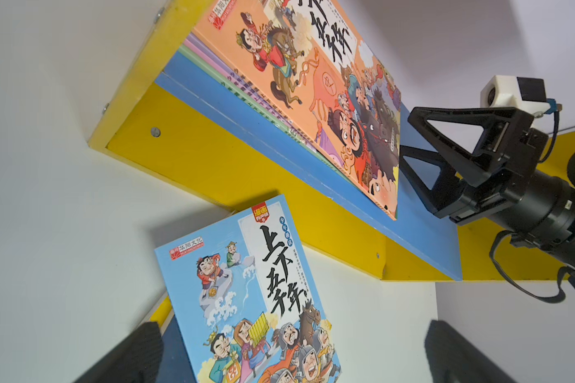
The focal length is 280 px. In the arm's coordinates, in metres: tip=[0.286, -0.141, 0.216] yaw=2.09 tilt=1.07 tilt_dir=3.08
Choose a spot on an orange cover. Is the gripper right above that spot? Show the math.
Orange cover: at (277, 29)
Spot straight below the gripper: (117, 307)
Error right in the picture: about 0.026 m
Error up in the picture: about 0.180 m
Picture right, in the arm's axes = (cos(yaw), sin(yaw)) = (cos(2.09), sin(2.09)) = (-0.496, 0.868)
Picture up, in the arm's axes = (-sin(yaw), cos(yaw)) = (-0.868, -0.496)
Move = error right * picture right + error up * picture up = 0.026 * (-0.496, 0.868) + 0.180 * (-0.868, -0.496) = (-0.169, -0.067) m
New position = tip + move = (0.286, -0.141) + (-0.169, -0.067) = (0.117, -0.208) m
Distance to move = sqrt((-0.169)^2 + (-0.067)^2) = 0.182 m
Lined up (within 0.02 m)? 0.182 >= 0.02, so no
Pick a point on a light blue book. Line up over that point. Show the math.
Light blue book: at (255, 327)
Spot straight below the gripper: (117, 307)
Error right in the picture: about 0.129 m
Error up in the picture: about -0.023 m
Picture right, in the arm's axes = (cos(yaw), sin(yaw)) = (cos(2.09), sin(2.09)) = (-0.496, 0.868)
Picture up, in the arm's axes = (-sin(yaw), cos(yaw)) = (-0.868, -0.496)
Move = error right * picture right + error up * picture up = 0.129 * (-0.496, 0.868) + (-0.023) * (-0.868, -0.496) = (-0.044, 0.123) m
New position = tip + move = (0.286, -0.141) + (-0.044, 0.123) = (0.242, -0.018) m
Distance to move = sqrt((-0.044)^2 + 0.123^2) = 0.131 m
Lined up to begin with (within 0.02 m)? 0.131 >= 0.02, so no
